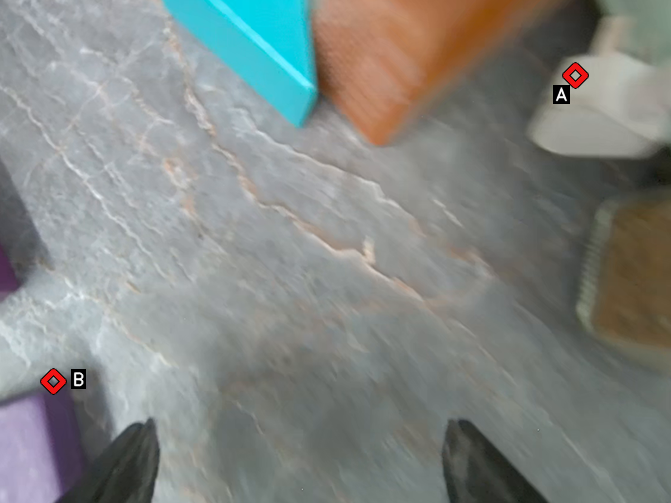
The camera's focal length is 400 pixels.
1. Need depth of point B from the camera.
11.0cm
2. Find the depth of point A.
11.9cm
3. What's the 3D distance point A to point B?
17.0cm
